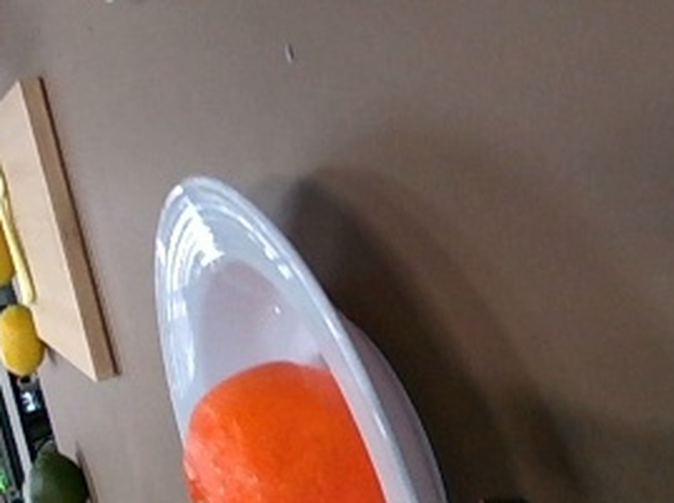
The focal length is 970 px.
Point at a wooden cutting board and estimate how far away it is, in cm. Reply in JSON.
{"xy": [18, 131], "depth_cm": 79.2}
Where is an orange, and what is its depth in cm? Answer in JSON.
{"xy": [286, 494], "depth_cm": 28.3}
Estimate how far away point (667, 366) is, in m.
0.188
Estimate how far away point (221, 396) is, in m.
0.306
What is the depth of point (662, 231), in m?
0.182
